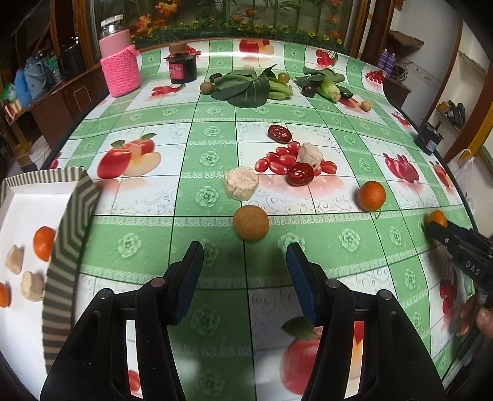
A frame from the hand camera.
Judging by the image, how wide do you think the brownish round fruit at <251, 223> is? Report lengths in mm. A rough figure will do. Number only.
27
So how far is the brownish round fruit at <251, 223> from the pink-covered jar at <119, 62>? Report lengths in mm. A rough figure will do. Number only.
390
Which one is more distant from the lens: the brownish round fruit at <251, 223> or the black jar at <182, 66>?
black jar
